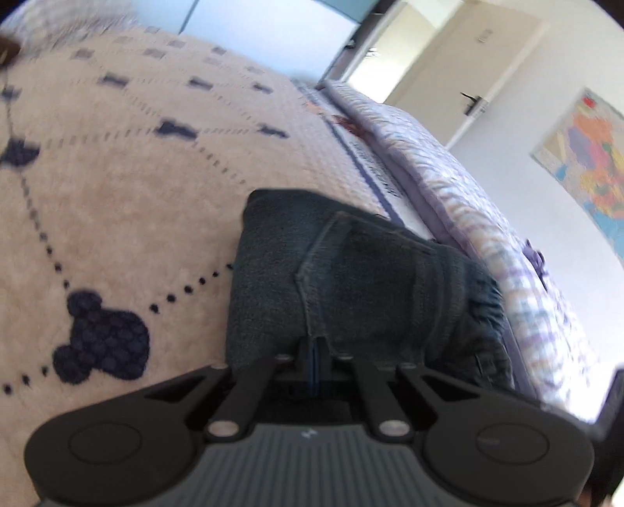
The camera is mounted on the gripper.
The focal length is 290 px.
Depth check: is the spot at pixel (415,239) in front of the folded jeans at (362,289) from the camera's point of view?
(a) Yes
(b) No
b

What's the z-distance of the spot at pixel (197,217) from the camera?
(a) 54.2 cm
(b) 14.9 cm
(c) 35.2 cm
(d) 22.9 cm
d

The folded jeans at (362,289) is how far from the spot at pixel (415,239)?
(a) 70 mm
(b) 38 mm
a

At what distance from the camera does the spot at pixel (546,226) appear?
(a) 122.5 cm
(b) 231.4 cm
a

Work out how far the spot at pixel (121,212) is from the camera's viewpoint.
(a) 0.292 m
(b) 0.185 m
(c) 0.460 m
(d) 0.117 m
b

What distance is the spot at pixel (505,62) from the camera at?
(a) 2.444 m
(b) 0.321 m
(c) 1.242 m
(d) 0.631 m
c

